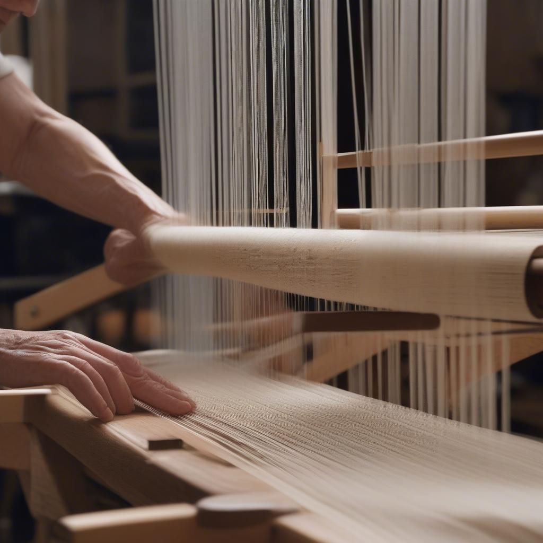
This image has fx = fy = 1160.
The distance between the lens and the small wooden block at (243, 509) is 93.8 centimetres.
